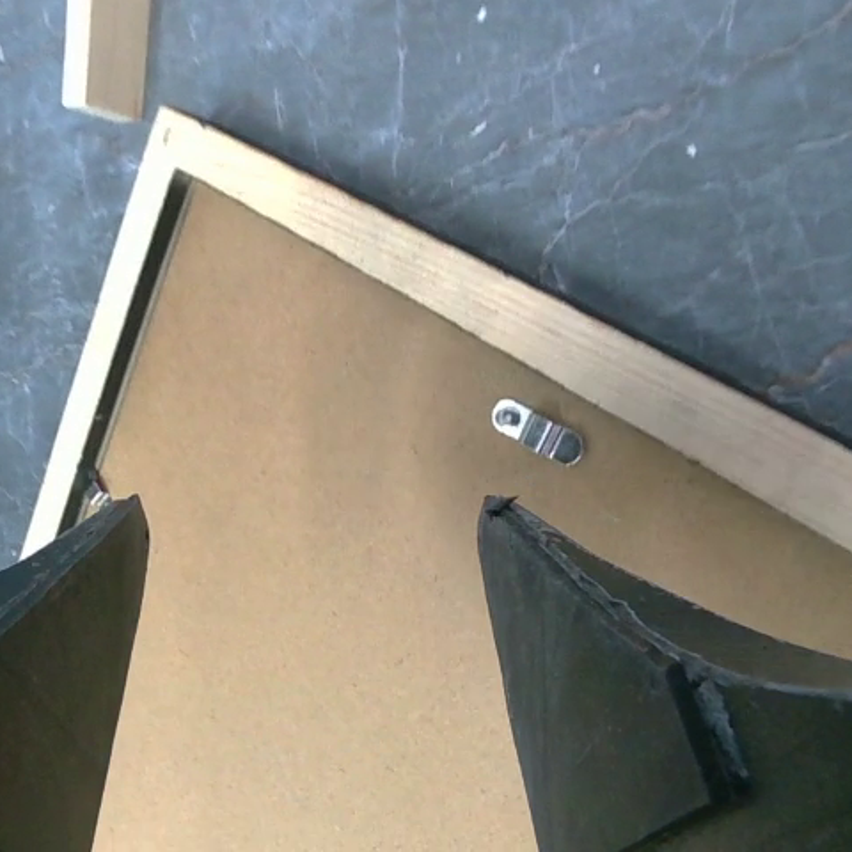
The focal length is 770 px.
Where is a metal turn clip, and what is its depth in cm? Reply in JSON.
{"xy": [538, 432], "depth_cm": 17.8}
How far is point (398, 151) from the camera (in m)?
0.202
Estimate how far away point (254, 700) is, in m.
0.236
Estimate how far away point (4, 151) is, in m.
0.313
